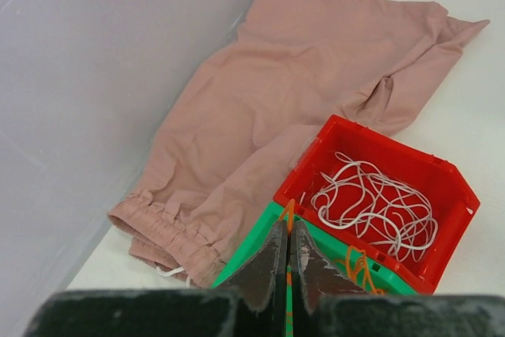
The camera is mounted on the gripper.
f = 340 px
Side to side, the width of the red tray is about 116 millimeters.
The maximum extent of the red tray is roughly 180 millimeters.
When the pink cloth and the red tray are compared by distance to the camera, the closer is the red tray.
